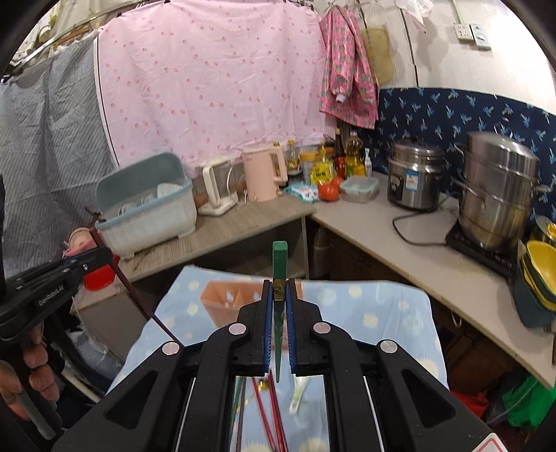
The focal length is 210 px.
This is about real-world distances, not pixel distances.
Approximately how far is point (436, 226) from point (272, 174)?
701 millimetres

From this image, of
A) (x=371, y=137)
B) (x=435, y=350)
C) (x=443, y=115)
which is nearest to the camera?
(x=435, y=350)

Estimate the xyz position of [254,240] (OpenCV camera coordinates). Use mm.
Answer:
(-145, 34, 1243)

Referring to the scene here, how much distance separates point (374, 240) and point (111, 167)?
1.087 meters

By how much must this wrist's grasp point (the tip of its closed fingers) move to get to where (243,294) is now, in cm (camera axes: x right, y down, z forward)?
(-7.3, 8.2, 28.2)

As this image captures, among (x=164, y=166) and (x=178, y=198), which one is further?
(x=164, y=166)

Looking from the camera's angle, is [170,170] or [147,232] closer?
[147,232]

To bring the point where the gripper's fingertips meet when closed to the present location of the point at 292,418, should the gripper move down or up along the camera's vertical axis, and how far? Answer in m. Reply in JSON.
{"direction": "down", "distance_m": 0.282}

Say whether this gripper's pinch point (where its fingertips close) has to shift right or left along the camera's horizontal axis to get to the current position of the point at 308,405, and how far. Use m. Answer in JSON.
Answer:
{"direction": "right", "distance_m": 0.050}

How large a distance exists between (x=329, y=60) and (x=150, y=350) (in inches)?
54.70

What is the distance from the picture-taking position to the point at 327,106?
0.948 metres

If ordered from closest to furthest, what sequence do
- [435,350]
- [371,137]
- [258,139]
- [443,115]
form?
[435,350]
[443,115]
[258,139]
[371,137]

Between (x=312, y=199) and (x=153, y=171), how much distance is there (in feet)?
2.253

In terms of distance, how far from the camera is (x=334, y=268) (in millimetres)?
1059

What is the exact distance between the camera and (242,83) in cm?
82.3

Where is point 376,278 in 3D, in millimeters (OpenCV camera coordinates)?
(366, 169, 750)

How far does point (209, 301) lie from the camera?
1.308ft

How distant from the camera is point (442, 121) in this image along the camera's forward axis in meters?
0.651

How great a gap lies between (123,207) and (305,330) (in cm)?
92.1

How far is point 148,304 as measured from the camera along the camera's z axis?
738 millimetres

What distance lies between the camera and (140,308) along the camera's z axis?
69.8 centimetres

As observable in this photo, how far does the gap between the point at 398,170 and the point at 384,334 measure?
2.008 ft

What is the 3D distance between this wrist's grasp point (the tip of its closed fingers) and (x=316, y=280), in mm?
1088

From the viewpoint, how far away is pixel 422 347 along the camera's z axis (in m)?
0.320

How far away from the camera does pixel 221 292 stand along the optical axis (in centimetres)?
42.1

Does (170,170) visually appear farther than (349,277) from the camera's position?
No

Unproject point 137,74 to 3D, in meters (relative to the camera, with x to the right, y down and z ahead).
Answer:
(-0.599, -0.674, 0.568)
